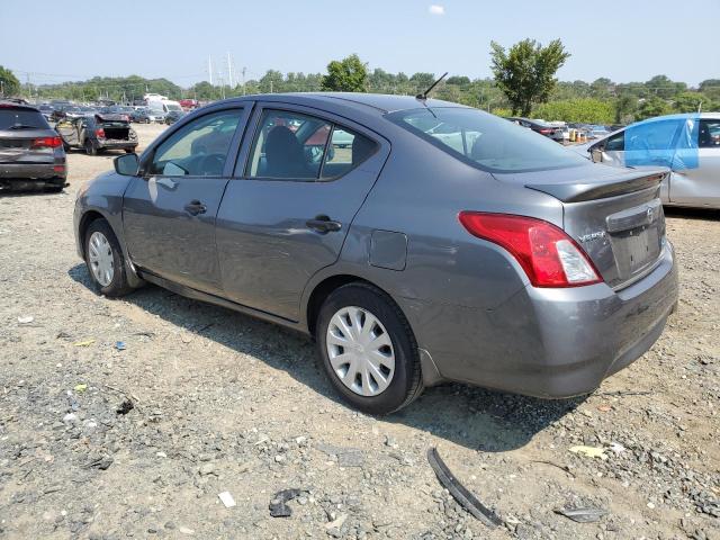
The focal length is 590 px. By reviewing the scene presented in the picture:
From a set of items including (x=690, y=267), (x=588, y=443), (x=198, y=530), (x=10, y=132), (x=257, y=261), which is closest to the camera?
(x=198, y=530)

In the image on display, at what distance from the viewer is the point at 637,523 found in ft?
8.00

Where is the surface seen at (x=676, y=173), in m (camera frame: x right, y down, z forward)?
(4.68, -1.42, 8.78)

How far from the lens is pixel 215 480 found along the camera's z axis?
2.72 metres

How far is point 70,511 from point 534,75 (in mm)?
44628

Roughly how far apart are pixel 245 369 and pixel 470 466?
1.65 m

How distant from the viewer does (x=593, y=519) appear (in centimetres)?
247

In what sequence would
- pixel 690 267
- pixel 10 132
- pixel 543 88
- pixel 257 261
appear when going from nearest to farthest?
pixel 257 261 → pixel 690 267 → pixel 10 132 → pixel 543 88

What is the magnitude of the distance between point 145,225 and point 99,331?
0.88m

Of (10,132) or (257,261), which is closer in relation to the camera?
(257,261)

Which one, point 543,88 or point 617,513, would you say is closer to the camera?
point 617,513

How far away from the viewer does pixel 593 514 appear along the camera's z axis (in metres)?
2.50

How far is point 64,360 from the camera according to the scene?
3.96 meters

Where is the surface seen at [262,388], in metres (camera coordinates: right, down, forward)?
(-0.59, 0.72, 3.59)

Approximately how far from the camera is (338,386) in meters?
3.35

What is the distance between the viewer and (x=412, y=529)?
2416mm

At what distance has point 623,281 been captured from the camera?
2.80 m

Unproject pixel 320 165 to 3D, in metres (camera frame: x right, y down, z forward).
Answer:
(-0.23, -0.59, 3.38)

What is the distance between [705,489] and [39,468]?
3044mm

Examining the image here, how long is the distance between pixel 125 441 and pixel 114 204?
237 cm

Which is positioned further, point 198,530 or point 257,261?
point 257,261

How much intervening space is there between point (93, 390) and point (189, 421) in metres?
0.74

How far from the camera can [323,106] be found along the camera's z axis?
3.51m
